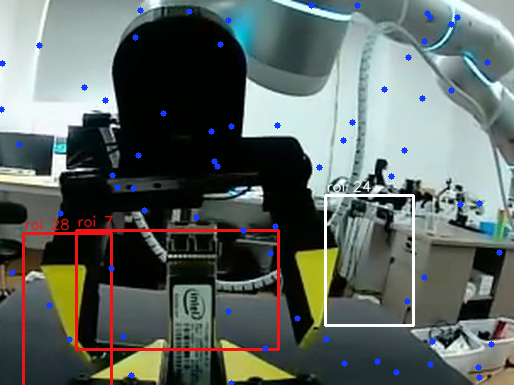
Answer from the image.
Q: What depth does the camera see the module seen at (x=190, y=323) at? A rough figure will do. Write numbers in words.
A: One hundred eight millimetres
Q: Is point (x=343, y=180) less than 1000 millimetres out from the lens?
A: No
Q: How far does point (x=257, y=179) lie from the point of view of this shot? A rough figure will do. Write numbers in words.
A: One hundred ninety-six millimetres
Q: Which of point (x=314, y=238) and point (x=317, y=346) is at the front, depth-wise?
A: Point (x=314, y=238)
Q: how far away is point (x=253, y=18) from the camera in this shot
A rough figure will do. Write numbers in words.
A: Two hundred eighty-nine millimetres
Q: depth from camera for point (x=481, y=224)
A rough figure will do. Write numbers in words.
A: Two thousand three hundred seventy-five millimetres
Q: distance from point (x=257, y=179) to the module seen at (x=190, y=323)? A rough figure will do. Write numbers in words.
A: One hundred three millimetres
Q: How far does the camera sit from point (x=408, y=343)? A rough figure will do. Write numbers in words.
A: Five hundred fifteen millimetres
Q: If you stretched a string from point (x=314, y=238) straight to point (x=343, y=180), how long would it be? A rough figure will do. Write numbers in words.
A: Two thousand four hundred seventy-two millimetres
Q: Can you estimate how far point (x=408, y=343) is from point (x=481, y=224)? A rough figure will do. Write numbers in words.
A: Two thousand three hundred ninety-one millimetres
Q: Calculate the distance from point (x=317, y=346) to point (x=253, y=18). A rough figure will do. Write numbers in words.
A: Four hundred thirty-seven millimetres
